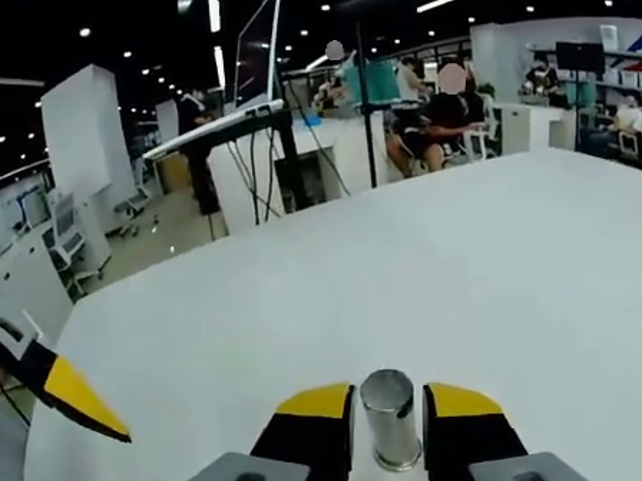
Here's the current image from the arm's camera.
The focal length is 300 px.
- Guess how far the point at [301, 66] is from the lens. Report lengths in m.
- Approx. 4.270m
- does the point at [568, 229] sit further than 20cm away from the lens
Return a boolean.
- True
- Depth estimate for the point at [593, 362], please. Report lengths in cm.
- Approx. 12.8cm
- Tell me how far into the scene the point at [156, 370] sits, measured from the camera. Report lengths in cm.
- Approx. 22.0cm
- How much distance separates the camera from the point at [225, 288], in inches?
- Approx. 12.5in
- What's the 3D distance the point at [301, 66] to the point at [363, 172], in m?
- Approx. 3.268m
